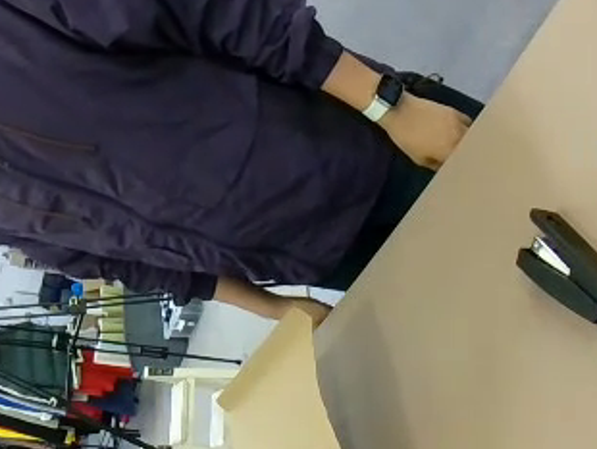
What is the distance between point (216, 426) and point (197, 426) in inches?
3.71

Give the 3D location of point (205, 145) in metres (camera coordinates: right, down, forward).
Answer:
(-0.114, -0.099, 0.862)

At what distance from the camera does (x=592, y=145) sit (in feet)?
1.86

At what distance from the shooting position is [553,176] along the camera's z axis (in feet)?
2.00

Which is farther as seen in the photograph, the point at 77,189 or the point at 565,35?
the point at 77,189

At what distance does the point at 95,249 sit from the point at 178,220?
0.14 m

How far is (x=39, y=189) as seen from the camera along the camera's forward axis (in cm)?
85.4

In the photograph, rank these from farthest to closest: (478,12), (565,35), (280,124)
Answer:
1. (478,12)
2. (280,124)
3. (565,35)

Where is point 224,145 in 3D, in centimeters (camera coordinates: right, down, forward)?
(-9.1, -10.0, 86.8)

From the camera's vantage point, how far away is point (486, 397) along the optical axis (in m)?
0.64

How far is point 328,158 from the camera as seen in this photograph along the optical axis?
925 millimetres

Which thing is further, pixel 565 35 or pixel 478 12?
pixel 478 12

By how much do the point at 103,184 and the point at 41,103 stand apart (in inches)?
5.14

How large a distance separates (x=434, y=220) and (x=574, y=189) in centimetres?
20.8

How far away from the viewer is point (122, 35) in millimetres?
757

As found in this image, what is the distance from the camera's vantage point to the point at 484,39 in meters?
2.08

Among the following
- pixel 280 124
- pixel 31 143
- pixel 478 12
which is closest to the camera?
pixel 31 143

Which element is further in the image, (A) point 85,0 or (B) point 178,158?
(B) point 178,158

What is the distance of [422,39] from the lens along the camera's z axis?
2.40m

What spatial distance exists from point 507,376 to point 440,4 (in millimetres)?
1947

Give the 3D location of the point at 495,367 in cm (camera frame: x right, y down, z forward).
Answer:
(18.9, 12.9, 63.4)

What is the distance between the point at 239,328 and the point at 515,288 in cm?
307.7

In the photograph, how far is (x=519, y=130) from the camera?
661mm
